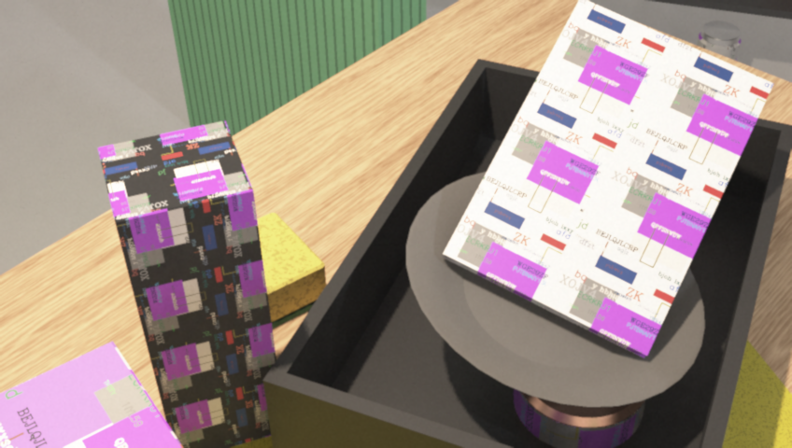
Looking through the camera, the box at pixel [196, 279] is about 23 inches away.
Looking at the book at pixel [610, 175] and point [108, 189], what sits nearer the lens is point [108, 189].
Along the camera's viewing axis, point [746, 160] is 33 inches out.
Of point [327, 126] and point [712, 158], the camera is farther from point [327, 126].
